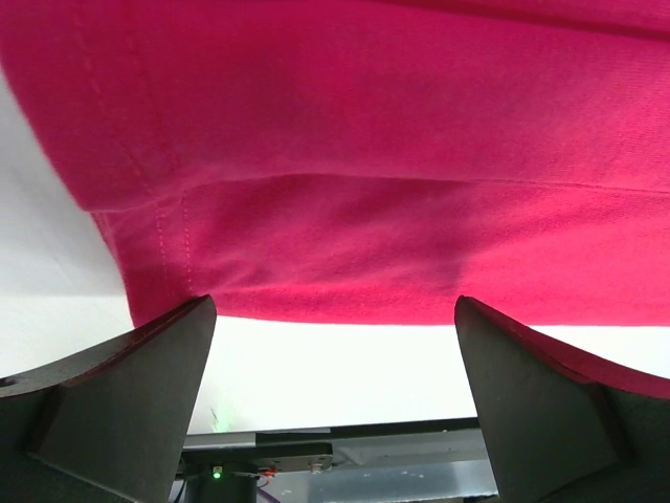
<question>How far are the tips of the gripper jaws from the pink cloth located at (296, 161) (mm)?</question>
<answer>Around 71 millimeters, I'd say.</answer>
